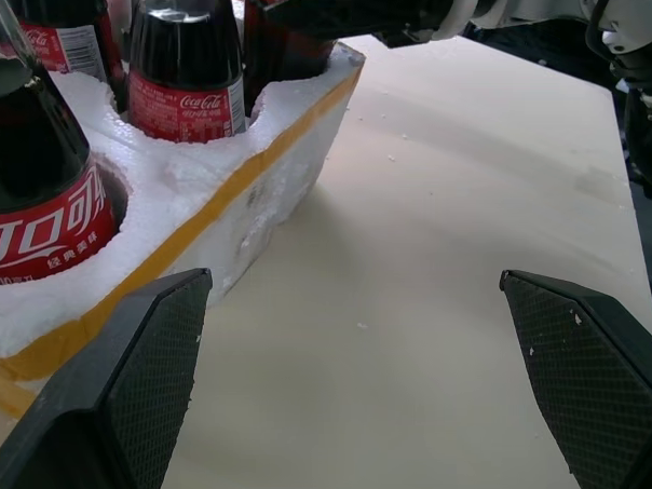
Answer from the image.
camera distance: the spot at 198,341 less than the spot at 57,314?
yep
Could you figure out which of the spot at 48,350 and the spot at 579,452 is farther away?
the spot at 48,350
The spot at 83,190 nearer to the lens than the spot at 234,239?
yep
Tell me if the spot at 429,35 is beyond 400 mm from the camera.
nope
